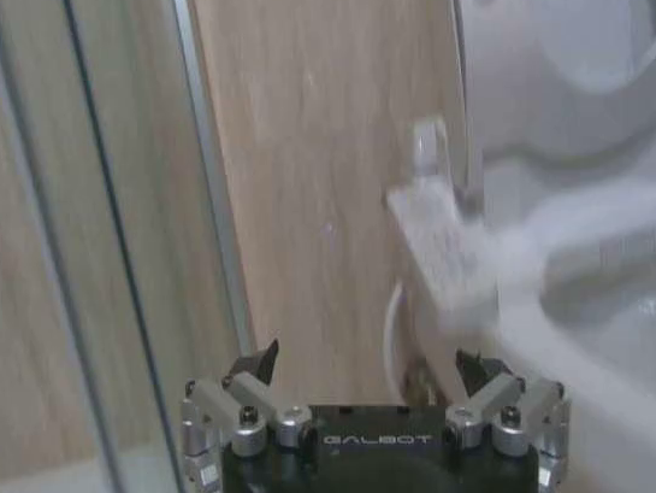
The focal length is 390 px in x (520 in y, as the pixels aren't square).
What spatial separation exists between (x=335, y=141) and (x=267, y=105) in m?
0.14

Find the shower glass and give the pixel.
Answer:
(108, 221)

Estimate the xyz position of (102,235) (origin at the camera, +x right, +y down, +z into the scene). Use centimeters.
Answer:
(-25.8, -1.0, 46.3)

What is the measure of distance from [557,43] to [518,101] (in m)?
0.09

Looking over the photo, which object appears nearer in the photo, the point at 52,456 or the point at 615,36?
the point at 615,36

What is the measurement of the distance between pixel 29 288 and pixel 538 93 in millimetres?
950

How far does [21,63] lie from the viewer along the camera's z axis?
1.202 ft

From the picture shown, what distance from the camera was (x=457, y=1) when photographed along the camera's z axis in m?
0.48

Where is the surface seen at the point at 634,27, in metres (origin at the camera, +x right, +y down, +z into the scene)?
(0.422, -0.226, 0.505)

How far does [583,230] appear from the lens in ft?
1.62

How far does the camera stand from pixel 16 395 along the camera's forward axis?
2.844 ft

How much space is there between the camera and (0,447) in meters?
0.88

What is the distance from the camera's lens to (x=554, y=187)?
518mm

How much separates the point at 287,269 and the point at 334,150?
20.7 centimetres

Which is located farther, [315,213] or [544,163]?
[315,213]

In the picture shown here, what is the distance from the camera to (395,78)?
30.83 inches

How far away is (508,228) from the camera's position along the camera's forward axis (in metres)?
0.51

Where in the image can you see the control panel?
[442, 246]
